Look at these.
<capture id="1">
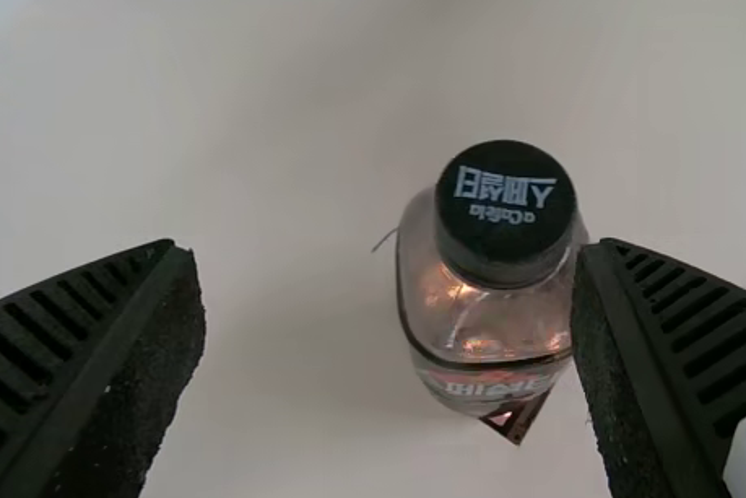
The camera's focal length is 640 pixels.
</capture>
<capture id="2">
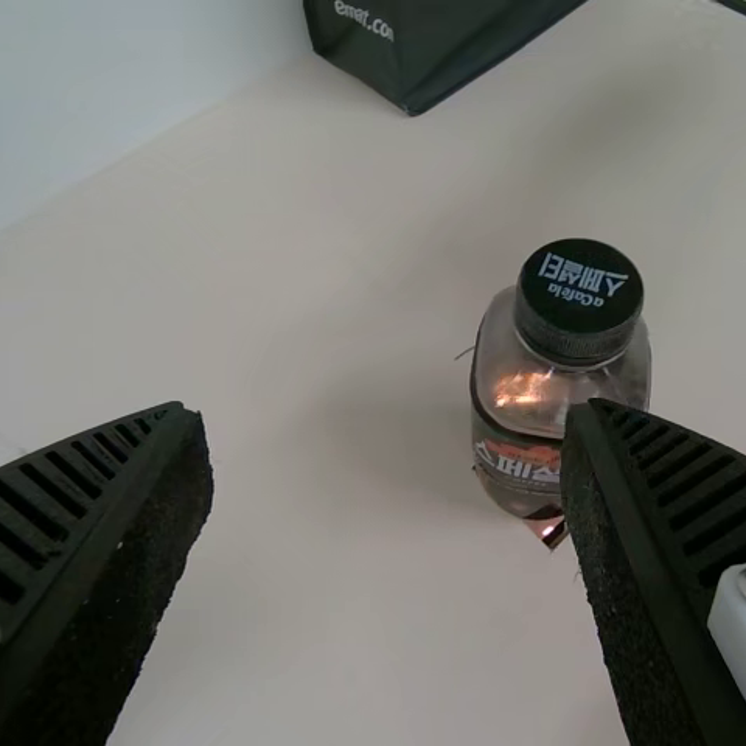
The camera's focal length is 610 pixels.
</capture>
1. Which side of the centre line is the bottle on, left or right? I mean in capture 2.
right
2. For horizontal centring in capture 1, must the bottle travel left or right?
left
